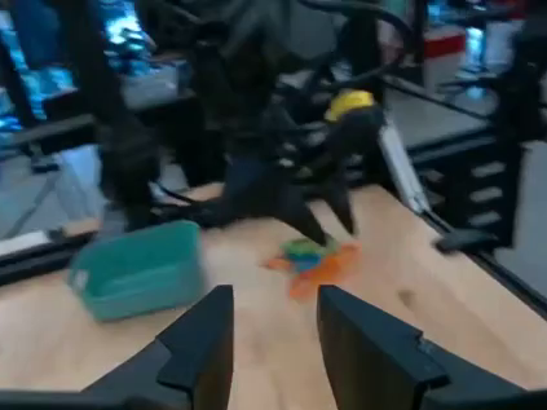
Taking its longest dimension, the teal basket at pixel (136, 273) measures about one hundred fifty-three millimetres.
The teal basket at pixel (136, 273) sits five hundred forty-five millimetres from the camera.
